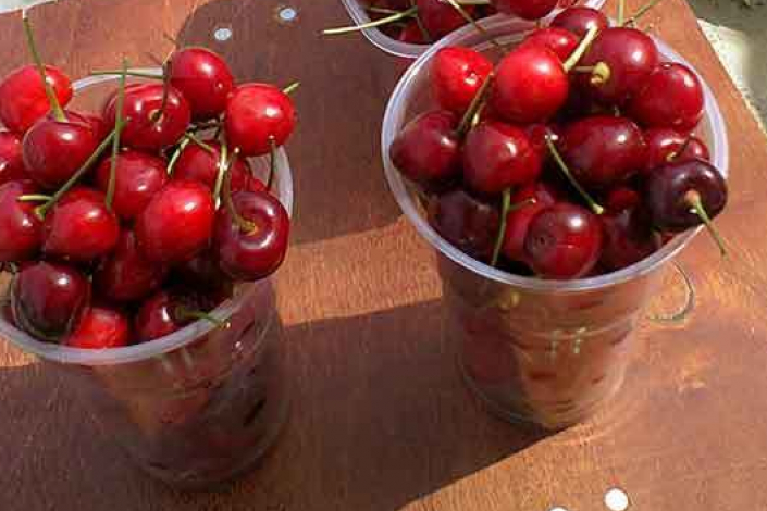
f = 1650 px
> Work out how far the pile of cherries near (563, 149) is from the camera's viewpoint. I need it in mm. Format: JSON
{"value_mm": 489}
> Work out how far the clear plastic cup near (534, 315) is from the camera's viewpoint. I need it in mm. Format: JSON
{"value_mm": 506}
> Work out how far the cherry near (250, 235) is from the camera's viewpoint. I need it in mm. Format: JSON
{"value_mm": 480}
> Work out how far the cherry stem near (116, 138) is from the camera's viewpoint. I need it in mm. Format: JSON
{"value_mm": 480}
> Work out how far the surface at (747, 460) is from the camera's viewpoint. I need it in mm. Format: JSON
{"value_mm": 558}
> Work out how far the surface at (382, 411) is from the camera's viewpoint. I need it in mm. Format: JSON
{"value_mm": 582}
